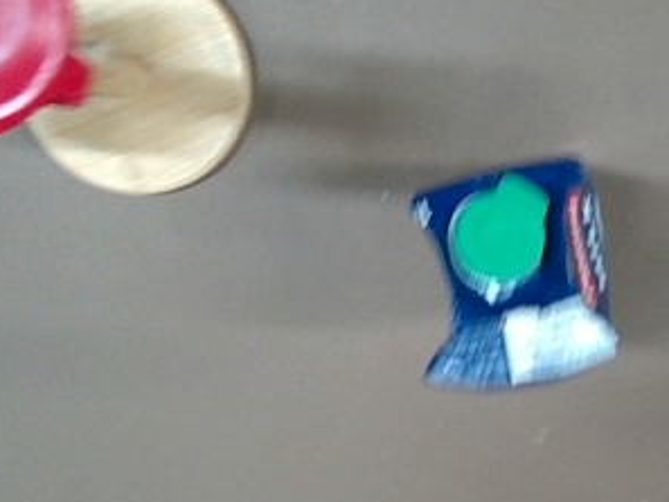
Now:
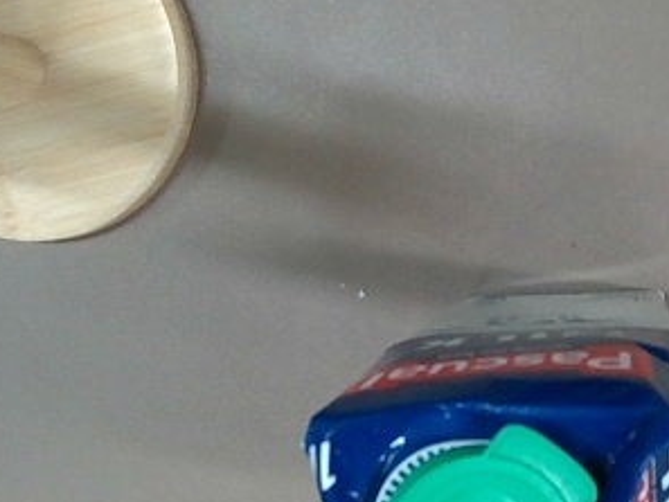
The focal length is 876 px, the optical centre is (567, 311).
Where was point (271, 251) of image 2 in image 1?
[319, 176]
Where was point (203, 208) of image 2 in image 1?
[269, 153]
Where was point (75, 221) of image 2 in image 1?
[184, 174]
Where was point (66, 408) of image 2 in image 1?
[193, 305]
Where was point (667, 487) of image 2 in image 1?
[575, 200]
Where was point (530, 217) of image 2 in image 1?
[488, 127]
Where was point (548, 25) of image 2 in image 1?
out of view
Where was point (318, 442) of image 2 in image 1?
[415, 201]
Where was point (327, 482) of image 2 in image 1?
[423, 217]
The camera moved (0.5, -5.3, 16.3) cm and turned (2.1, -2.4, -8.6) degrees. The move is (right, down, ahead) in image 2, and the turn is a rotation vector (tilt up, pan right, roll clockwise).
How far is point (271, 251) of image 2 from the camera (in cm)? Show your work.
In image 1: (319, 176)
Lens distortion: small
With the camera's turn undone = (319, 176) rotated by (-2.1, 2.4, 8.6) degrees = (379, 178)
Shift in x = 379 - 271 = 108 px
Pixels from centre = 379 - 567 = -188 px
Depth = (focal length * move right - pixels from centre * move ahead) / shift = (876 * 0.5 - (-188) * 16.3) / 108 = (438 - (-3064.4)) / 108 = 3502.4 / 108 = 32.4 cm
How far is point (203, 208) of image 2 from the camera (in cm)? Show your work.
In image 1: (269, 153)
Lens distortion: small
With the camera's turn undone = (269, 153) rotated by (-2.1, 2.4, 8.6) degrees = (335, 148)
Shift in x = 335 - 203 = 132 px
Pixels from centre = 335 - 567 = -232 px
Depth = (focal length * move right - pixels from centre * move ahead) / shift = (876 * 0.5 - (-232) * 16.3) / 132 = (438 - (-3781.6)) / 132 = 4219.6 / 132 = 32.0 cm
